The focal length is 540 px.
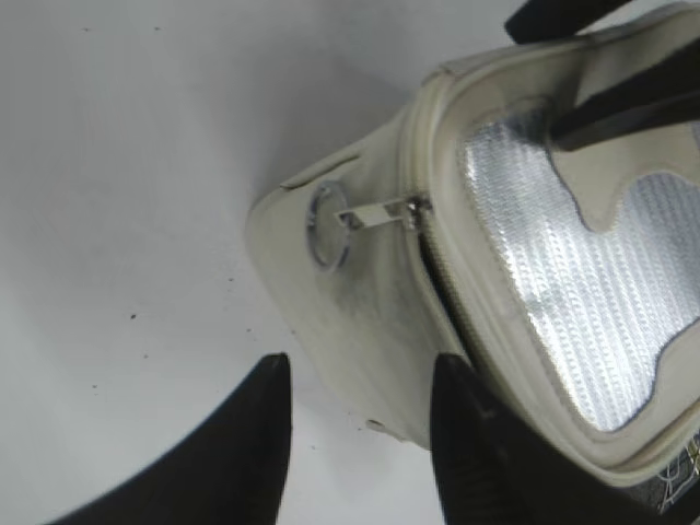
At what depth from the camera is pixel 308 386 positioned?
27.4 cm

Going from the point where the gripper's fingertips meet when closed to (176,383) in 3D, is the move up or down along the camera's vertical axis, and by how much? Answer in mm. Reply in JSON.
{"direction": "down", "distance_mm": 27}

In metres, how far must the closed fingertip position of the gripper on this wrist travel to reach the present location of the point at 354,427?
0.174

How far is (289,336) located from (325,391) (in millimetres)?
35

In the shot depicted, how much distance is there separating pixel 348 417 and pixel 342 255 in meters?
0.138

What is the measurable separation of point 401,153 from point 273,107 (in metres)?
0.156

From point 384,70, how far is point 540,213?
189 millimetres

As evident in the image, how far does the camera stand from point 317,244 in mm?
188

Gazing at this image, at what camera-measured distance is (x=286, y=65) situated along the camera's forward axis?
0.953ft

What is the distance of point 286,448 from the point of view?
4.34 inches

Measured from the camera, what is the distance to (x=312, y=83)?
29.7 cm

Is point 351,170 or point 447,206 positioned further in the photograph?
point 351,170

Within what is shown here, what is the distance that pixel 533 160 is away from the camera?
0.162m

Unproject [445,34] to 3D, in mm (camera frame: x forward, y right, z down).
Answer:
(347, 61, -135)

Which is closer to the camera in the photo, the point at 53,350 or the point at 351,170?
the point at 351,170

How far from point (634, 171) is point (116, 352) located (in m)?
0.216

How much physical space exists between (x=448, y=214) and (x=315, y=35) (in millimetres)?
196

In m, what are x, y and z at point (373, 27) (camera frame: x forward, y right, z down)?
(0.321, 0.014, -0.129)

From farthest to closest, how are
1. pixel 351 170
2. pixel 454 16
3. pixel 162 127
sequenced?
pixel 454 16
pixel 162 127
pixel 351 170

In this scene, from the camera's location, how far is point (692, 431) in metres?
0.180

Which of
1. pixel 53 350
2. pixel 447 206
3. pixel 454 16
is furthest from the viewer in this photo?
pixel 454 16

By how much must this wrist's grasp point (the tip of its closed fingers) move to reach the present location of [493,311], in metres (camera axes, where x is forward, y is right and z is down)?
(0.029, 0.037, -0.017)

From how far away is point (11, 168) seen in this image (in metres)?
0.225

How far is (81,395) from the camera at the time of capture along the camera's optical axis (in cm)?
22.7

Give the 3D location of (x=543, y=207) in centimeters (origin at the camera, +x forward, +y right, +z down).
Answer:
(16.2, 5.8, -1.1)

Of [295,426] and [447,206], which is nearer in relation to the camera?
[447,206]

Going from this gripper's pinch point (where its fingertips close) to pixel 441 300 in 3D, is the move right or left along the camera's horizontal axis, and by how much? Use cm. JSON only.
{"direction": "right", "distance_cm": 2.2}
